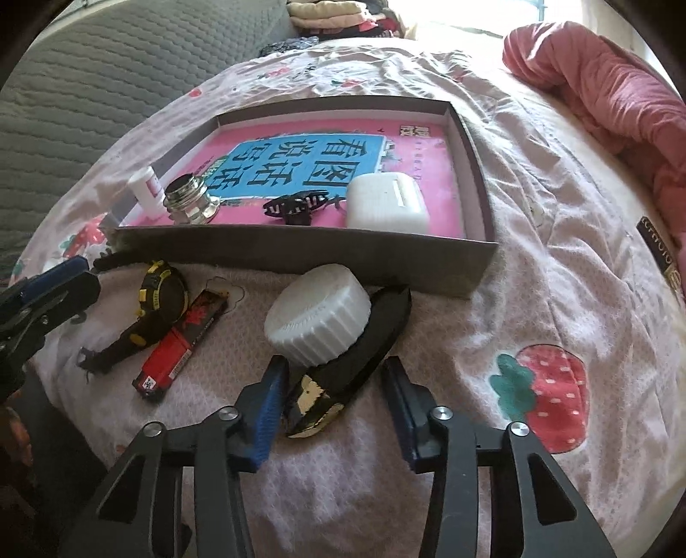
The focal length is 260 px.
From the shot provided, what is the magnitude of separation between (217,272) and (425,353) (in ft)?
0.428

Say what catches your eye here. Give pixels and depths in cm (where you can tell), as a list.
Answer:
- round white ribbed jar (319, 315): 10.0 cm
- white case (386, 206): 12.8 cm
- small dark packet (660, 253)
- yellow-and-black watch (158, 295): 12.8 cm
- black hair clip (296, 208): 15.0 cm
- shallow grey box (299, 253): 13.0 cm

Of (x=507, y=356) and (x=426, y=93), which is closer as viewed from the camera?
(x=507, y=356)

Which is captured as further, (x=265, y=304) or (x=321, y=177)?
(x=321, y=177)

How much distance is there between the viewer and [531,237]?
14.1cm

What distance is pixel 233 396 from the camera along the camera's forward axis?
0.115m

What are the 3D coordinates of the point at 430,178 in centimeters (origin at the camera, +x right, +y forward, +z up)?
(6.8, 17.5, 8.6)

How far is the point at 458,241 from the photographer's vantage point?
10.0 centimetres

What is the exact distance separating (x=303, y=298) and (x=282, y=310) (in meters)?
0.011

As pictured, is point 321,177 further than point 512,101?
No

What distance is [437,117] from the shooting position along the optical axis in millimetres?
227

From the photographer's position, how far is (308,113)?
0.260 metres

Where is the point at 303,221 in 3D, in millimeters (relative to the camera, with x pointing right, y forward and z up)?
(-20, 152, 43)

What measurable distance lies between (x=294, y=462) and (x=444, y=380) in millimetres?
75

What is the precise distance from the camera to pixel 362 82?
0.353 meters

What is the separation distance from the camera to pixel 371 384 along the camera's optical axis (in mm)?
113

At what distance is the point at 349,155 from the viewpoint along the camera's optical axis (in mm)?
203

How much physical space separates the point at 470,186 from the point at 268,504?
20.5 centimetres
